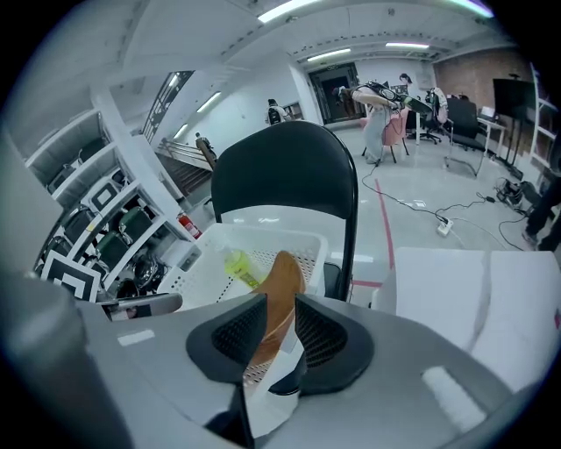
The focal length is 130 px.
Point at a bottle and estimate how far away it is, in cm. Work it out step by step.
Position in the image: (238, 266)
Endpoints: (232, 277), (246, 254)
Size in the image = √((246 − 232)² + (277 − 254)²) = 27 px
True size ≈ 6.3 cm
Distance = focal length × true size / size in the image = 130 × 6.3 / 27 = 30.3 cm
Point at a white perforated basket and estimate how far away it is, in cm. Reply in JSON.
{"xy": [202, 286], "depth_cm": 35.4}
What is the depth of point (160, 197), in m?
1.234
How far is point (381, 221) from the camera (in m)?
0.890
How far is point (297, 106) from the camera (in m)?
2.731
